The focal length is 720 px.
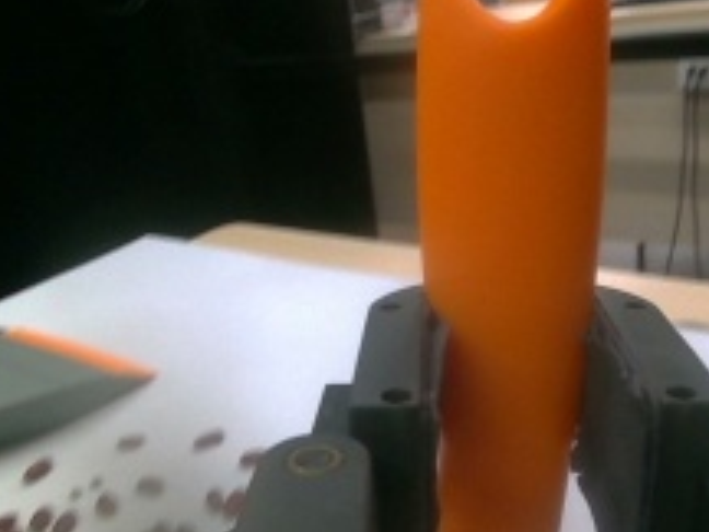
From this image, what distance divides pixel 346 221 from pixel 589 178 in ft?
5.028

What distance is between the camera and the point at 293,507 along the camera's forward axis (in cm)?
6.1

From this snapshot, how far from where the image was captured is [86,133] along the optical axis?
1489mm

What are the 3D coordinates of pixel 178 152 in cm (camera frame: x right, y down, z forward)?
(-37.2, -24.2, 161.2)

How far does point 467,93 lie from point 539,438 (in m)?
0.044

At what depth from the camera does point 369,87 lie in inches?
65.15

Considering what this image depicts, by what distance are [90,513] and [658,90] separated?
1346 millimetres

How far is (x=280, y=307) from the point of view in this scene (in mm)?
535

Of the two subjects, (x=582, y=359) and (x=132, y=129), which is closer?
(x=582, y=359)

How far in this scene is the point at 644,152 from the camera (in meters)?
1.439

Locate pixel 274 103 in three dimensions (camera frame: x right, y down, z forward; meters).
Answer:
(-0.168, -0.350, 1.599)

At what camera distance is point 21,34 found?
139.2 cm

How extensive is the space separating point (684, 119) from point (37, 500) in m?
1.340

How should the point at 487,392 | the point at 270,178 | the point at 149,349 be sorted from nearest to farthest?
the point at 487,392
the point at 149,349
the point at 270,178

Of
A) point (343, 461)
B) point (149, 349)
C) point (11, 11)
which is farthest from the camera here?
point (11, 11)

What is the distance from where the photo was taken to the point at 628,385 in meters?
0.074

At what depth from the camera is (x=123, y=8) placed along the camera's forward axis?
151.5 cm

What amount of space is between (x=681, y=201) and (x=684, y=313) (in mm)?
1099

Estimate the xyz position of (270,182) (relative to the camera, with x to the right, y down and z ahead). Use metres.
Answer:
(-0.185, -0.189, 1.676)

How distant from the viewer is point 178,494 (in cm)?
35.1

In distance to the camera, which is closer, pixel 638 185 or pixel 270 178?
pixel 638 185

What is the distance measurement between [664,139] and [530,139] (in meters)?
1.477

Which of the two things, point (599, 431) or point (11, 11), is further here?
point (11, 11)
